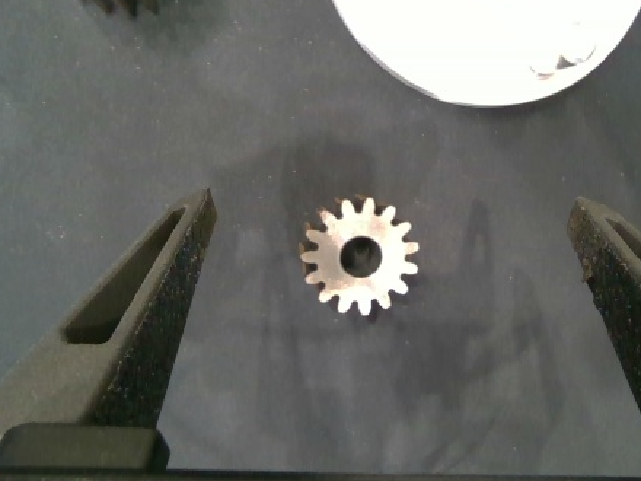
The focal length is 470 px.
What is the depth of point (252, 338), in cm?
19.1
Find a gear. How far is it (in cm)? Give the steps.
Location: (357, 260)
Edge pixels: (302, 255), (405, 255)
Size in pixels = 405 - 302 = 103 px
Physical size ≈ 3.8 cm
Depth = focal length * physical size / size in pixels = 470 * 3.8 / 103 = 17.3 cm
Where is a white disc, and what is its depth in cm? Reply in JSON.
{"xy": [487, 47], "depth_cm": 18.2}
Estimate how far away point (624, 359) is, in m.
0.098
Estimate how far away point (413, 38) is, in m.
0.177
